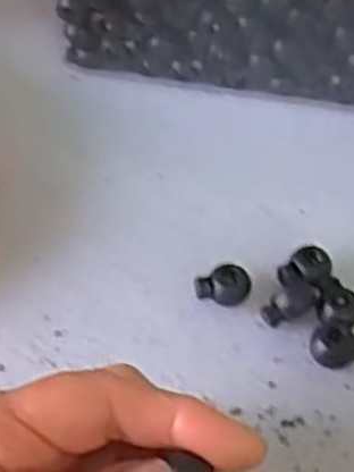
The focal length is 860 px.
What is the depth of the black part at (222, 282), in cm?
35.1
